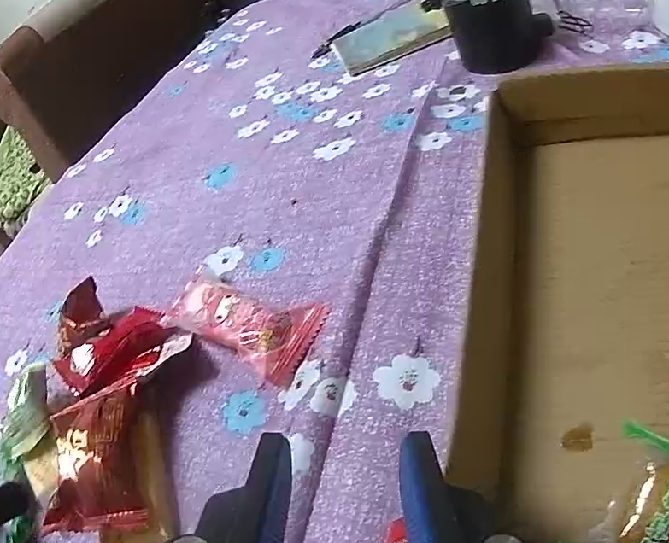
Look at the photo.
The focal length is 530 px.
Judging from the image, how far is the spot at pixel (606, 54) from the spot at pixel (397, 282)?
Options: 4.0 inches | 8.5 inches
8.5 inches
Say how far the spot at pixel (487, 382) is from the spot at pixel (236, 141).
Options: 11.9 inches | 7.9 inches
11.9 inches
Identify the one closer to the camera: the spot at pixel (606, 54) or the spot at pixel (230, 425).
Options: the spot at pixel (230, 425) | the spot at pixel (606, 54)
the spot at pixel (230, 425)
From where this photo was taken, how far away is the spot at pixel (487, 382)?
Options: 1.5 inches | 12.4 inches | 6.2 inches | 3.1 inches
6.2 inches
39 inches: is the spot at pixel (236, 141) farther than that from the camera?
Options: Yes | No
No
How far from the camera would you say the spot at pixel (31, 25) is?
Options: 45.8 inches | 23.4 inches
45.8 inches
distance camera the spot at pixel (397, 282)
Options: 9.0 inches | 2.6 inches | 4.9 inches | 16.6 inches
9.0 inches
